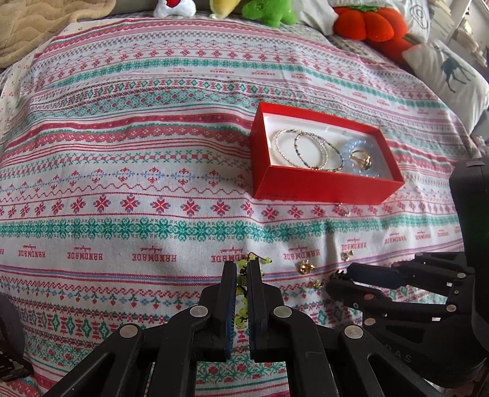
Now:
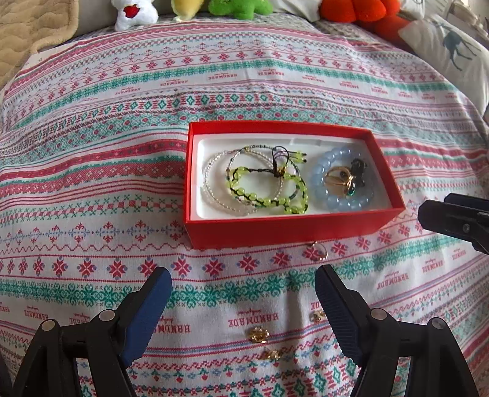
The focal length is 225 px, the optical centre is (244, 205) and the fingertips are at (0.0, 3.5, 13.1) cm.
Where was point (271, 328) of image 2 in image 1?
[314, 261]
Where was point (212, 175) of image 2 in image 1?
[279, 141]
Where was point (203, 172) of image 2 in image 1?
[270, 139]
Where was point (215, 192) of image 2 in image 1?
[281, 153]
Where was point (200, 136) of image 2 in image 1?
[266, 114]
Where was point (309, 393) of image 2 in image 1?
[346, 316]
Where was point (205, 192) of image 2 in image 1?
[275, 152]
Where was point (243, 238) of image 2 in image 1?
[298, 190]
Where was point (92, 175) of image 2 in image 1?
[161, 131]
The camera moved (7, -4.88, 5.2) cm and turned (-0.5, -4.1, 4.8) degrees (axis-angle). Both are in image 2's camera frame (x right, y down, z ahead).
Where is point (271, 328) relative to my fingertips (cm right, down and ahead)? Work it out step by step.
In image 1: (314, 261)
Lens distortion: too large to triangulate
Depth ≈ 15.8 cm
Right of the camera ≈ 2.1 cm
Down from the camera ≈ 9.7 cm
From the fingertips = (right, down, depth) - fingertips = (2.1, 9.7, 15.8) - (0.0, 3.5, 13.1) = (2.1, 6.2, 2.7) cm
Between the fingers? no
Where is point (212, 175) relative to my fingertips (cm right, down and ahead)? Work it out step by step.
In image 1: (279, 141)
Lens distortion: small
With the camera's turn undone = (279, 141) rotated by (0.5, 4.1, -4.8) degrees = (290, 135)
Disparity in x = 290 - 212 = 78 px
Pixels from centre = 290 - 244 = 46 px
Depth = (focal length · move right - pixels from centre · move ahead) / disparity = (225 · 7 - 46 · 5.2) / 78 = (1575 - 239.2) / 78 = 1335.8 / 78 = 17.1 cm
Right of the camera = (x - centre x) · depth / focal length = (212 - 244) · 17.1 / 225 = -2.4 cm
Down from the camera = (y - centre y) · depth / focal length = (175 - 205) · 17.1 / 225 = -2.3 cm
From the fingertips = (right, down, depth) - fingertips = (-2.4, -2.3, 17.1) - (0.0, 3.5, 13.1) = (-2.4, -5.8, 4.0) cm
Between the fingers? no
